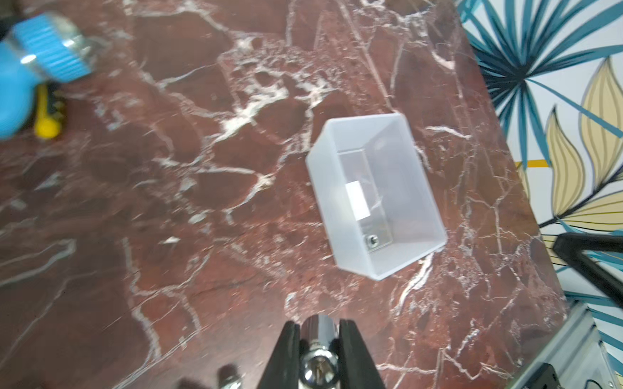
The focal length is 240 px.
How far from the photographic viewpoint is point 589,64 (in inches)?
16.91

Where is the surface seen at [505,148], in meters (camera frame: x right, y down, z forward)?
(0.417, -0.093, 0.501)

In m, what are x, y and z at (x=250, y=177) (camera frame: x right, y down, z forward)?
(-0.064, -0.017, 0.257)

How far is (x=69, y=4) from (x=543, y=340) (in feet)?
2.49

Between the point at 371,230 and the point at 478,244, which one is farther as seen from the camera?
the point at 478,244

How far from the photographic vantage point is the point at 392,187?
303 millimetres

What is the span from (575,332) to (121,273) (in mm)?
728

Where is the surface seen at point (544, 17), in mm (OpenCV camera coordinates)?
(475, -338, 472)

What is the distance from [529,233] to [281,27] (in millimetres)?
566

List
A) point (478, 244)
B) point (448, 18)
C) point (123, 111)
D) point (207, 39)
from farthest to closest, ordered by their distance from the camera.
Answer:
1. point (448, 18)
2. point (478, 244)
3. point (207, 39)
4. point (123, 111)

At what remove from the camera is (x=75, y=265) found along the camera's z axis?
0.608 feet

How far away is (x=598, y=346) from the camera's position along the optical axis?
1.524 ft

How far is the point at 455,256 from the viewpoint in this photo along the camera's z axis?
35.9cm

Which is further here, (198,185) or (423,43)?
(423,43)

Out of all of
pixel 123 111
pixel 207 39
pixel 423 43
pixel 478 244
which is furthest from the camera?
pixel 423 43

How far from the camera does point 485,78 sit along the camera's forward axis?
0.58m

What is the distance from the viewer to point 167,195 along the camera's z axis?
22.1cm

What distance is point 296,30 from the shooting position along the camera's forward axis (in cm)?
33.1

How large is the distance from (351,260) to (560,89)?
582 millimetres

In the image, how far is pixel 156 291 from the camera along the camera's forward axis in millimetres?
201

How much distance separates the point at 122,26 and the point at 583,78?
731 millimetres

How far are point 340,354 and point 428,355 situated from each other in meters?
0.30

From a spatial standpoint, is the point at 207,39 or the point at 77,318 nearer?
the point at 77,318
